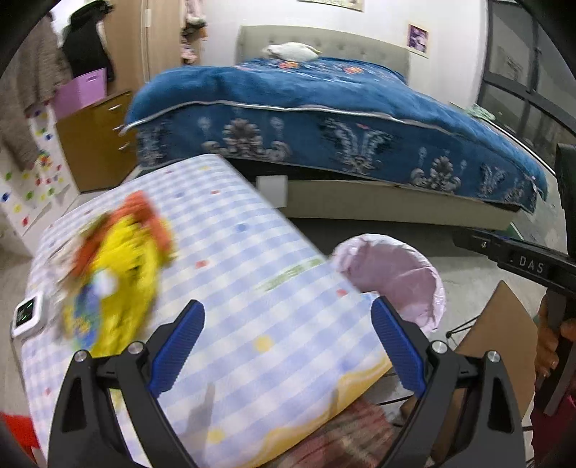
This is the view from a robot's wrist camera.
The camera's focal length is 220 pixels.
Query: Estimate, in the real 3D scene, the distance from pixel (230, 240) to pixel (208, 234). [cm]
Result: 3.2 cm
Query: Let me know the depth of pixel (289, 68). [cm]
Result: 143.5 cm
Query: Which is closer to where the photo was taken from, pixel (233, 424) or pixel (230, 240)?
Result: Pixel (233, 424)
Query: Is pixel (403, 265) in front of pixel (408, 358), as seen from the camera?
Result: No
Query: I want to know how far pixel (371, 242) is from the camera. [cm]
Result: 48.9 cm
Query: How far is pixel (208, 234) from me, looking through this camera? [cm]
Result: 26.3 cm
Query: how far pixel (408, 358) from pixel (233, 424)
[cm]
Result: 14.1 cm
